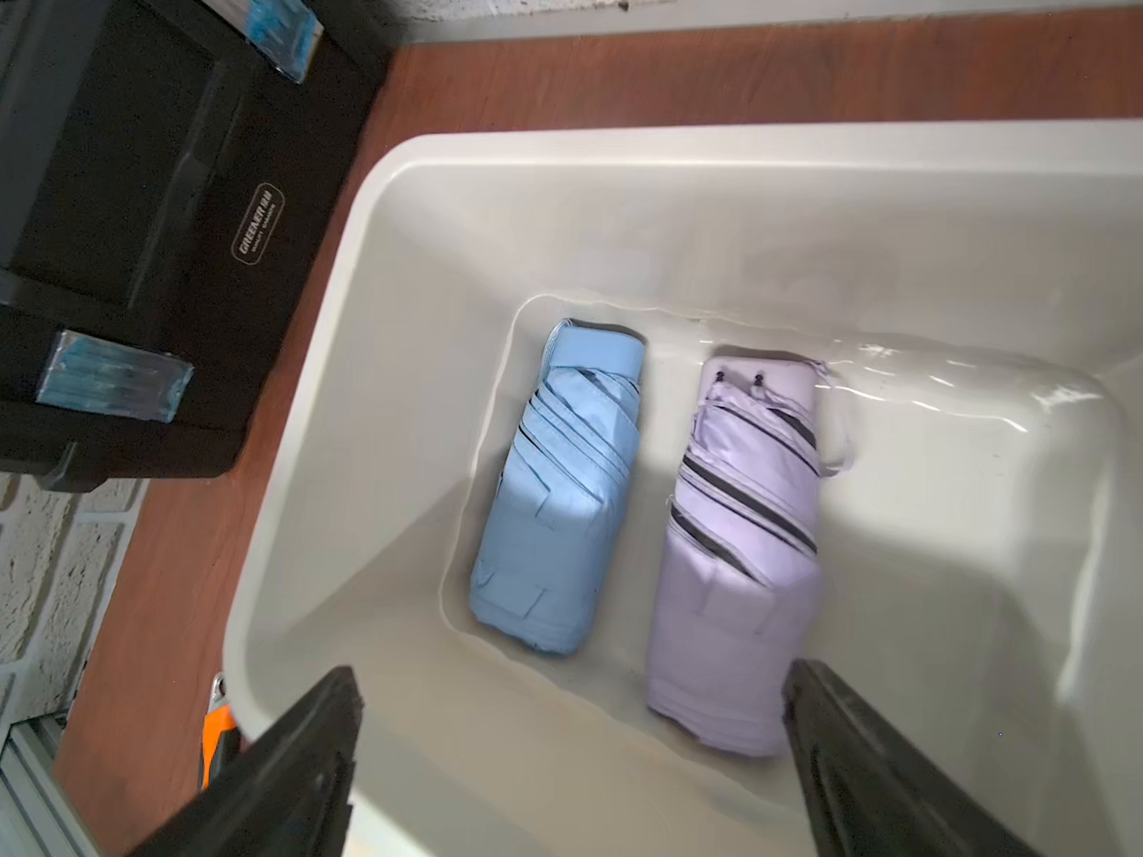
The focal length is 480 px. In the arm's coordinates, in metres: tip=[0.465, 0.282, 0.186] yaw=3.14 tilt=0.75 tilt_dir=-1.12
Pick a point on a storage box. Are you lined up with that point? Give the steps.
Storage box: pixel (659, 138)
Where the gripper would land if lowered vertically: (692, 601)
Error right in the image ~ 0.012 m (measured parallel to the ground, though from here the point appears left of the landing spot)
Error up in the image ~ 0.138 m
Image right, in the arm's axes = (cos(yaw), sin(yaw)) = (cos(3.14), sin(3.14)) = (-1.000, 0.002)
Image up, in the arm's axes = (-sin(yaw), cos(yaw)) = (-0.002, -1.000)
Move = error right * image right + error up * image up = 0.012 * (-1.000, 0.002) + 0.138 * (-0.002, -1.000) = (-0.012, -0.138) m
New position = tip + move = (0.465, 0.282) + (-0.012, -0.138) = (0.453, 0.144) m
Distance to move = sqrt((-0.012)**2 + (-0.138)**2) = 0.139 m
Lined up (within 0.02 m)? 0.139 >= 0.02, so no
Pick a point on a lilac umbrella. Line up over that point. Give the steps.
Lilac umbrella: pixel (740, 563)
Where the gripper would land if lowered vertically: (692, 601)
Error right in the image ~ 0.022 m
Error up in the image ~ 0.016 m
Image right, in the arm's axes = (cos(yaw), sin(yaw)) = (cos(3.14), sin(3.14)) = (-1.000, 0.002)
Image up, in the arm's axes = (-sin(yaw), cos(yaw)) = (-0.002, -1.000)
Move = error right * image right + error up * image up = 0.022 * (-1.000, 0.002) + 0.016 * (-0.002, -1.000) = (-0.022, -0.016) m
New position = tip + move = (0.465, 0.282) + (-0.022, -0.016) = (0.443, 0.266) m
Distance to move = sqrt((-0.022)**2 + (-0.016)**2) = 0.027 m
Already lined up (within 0.02 m)? 0.027 >= 0.02, so no
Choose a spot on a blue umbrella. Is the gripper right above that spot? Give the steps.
Blue umbrella: pixel (562, 504)
Where the gripper would land if lowered vertically: (692, 601)
Error right in the image ~ -0.064 m
Error up in the image ~ 0.040 m
Image right, in the arm's axes = (cos(yaw), sin(yaw)) = (cos(3.14), sin(3.14)) = (-1.000, 0.002)
Image up, in the arm's axes = (-sin(yaw), cos(yaw)) = (-0.002, -1.000)
Move = error right * image right + error up * image up = -0.064 * (-1.000, 0.002) + 0.040 * (-0.002, -1.000) = (0.064, -0.040) m
New position = tip + move = (0.465, 0.282) + (0.064, -0.040) = (0.529, 0.242) m
Distance to move = sqrt(0.064**2 + (-0.040)**2) = 0.075 m
Lined up (within 0.02 m)? 0.075 >= 0.02, so no
